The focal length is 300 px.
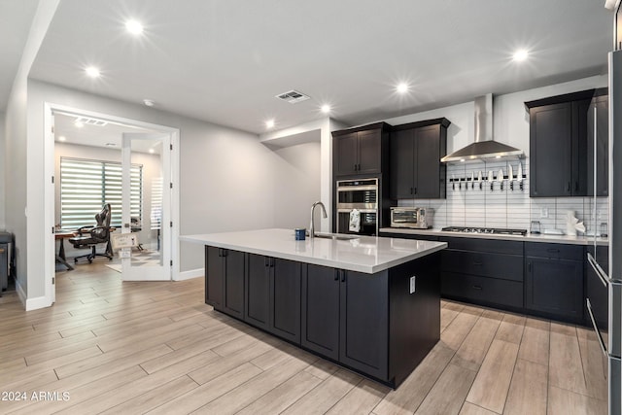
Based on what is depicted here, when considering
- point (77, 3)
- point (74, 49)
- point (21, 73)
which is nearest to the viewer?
point (77, 3)

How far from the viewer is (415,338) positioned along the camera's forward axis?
2207 millimetres

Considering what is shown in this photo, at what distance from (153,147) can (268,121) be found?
1.90 m

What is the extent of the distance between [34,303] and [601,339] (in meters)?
5.12

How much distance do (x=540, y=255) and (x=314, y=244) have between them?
2.45 meters

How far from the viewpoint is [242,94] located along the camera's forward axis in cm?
391

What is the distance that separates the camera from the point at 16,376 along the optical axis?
2.08m

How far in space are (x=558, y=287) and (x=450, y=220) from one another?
149cm

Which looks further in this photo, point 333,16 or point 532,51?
point 532,51

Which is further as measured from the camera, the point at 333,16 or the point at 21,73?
the point at 21,73

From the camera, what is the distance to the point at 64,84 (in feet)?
11.7

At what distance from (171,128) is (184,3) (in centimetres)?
289

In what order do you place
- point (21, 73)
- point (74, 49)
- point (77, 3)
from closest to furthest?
1. point (77, 3)
2. point (74, 49)
3. point (21, 73)

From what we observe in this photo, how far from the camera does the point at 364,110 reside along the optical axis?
14.9 ft

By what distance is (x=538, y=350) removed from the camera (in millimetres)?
2504

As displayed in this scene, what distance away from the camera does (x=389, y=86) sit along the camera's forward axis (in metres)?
3.61

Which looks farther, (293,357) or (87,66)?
(87,66)

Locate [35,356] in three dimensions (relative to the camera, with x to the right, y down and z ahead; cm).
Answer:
(-216, 117, 236)

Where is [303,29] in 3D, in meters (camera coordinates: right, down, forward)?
(-0.06, -1.45, 2.46)

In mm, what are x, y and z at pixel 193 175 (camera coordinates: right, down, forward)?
(-1940, -531, 4996)

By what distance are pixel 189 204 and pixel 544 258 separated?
4816 millimetres

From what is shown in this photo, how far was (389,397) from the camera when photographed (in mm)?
1884

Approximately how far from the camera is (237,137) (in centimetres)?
569
